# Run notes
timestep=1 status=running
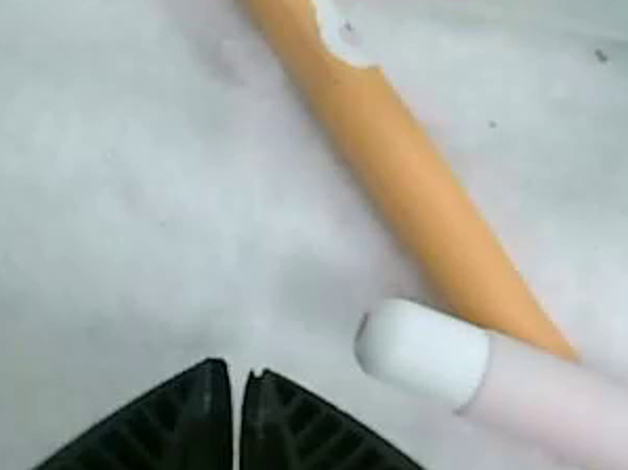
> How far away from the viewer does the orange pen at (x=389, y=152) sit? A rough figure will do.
15cm
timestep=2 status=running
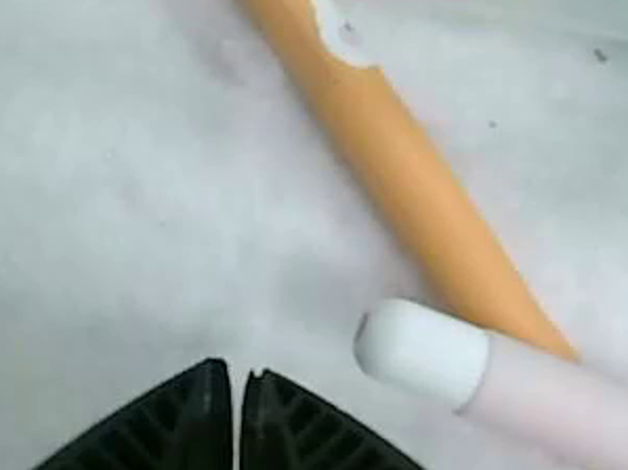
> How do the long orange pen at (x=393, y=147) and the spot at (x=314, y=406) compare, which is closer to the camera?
the spot at (x=314, y=406)
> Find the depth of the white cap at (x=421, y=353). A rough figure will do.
14cm
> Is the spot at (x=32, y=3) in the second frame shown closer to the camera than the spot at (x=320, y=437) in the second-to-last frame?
no
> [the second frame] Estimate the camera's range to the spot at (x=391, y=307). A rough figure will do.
14cm
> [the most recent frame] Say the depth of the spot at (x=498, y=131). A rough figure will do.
17cm
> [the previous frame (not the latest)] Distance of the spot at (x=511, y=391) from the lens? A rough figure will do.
14cm
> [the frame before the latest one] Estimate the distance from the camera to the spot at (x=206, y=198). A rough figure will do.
16cm
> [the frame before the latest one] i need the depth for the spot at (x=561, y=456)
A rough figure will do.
15cm
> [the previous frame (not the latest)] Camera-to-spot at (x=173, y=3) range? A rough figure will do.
16cm
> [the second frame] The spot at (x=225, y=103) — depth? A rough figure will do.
16cm
